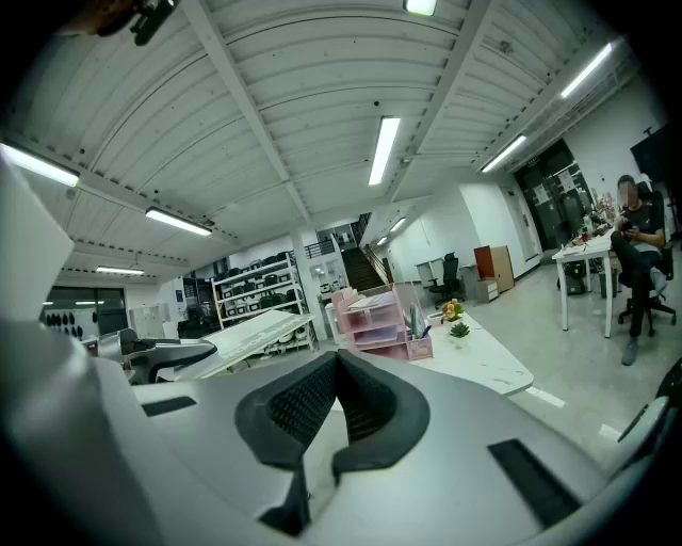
> Along the viewing direction, how far away is the surface at [263, 183]?
About 7.2 ft.
> Ranking the surface at [303, 210] and the surface at [226, 180] by distance from the camera, which comes out farther?
The surface at [303, 210], by depth.
> Which object has the greater depth, the surface at [459, 144] or the surface at [459, 308]?
The farther one is the surface at [459, 144].
> Given the surface at [285, 346] and the surface at [317, 321], return the one farther from the camera.
the surface at [317, 321]
